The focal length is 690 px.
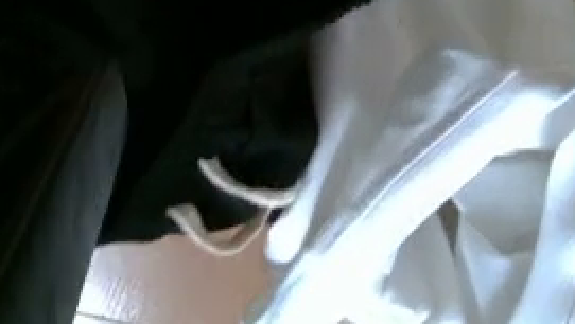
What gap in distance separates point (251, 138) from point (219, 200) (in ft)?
0.09

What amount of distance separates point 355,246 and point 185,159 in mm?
96

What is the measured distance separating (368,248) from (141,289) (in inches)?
16.55

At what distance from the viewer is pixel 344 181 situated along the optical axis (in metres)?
0.31

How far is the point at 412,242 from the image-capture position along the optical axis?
344 millimetres

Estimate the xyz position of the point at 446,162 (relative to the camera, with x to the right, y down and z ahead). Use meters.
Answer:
(0.072, 0.000, 0.307)

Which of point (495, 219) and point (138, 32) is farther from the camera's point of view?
point (495, 219)

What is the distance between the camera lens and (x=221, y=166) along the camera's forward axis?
26.8 centimetres

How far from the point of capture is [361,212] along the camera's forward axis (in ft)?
1.00

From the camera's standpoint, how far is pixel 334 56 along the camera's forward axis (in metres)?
0.32

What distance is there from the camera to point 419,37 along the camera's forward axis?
34.5 cm

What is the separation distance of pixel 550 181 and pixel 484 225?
0.04 metres

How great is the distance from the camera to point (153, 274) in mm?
683

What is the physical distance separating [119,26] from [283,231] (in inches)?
4.48

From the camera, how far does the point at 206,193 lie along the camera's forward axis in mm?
270

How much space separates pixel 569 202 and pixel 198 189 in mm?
171

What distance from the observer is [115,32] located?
0.27 m

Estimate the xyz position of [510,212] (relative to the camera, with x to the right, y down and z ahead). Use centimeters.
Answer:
(10.9, 2.5, 33.4)

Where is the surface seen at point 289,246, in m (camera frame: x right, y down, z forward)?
(0.002, 0.038, 0.315)
